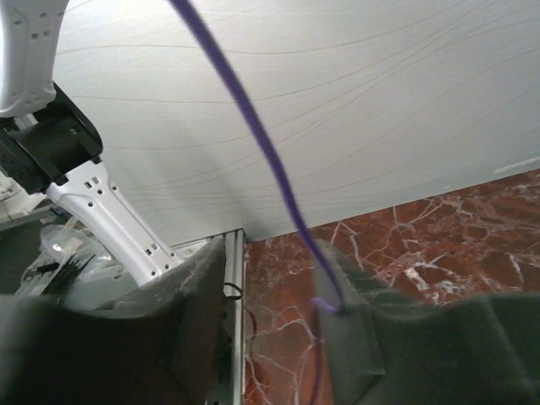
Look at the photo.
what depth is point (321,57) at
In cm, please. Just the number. 59
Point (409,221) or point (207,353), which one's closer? point (207,353)
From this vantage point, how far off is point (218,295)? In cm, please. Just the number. 13
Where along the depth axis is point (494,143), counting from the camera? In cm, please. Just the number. 69
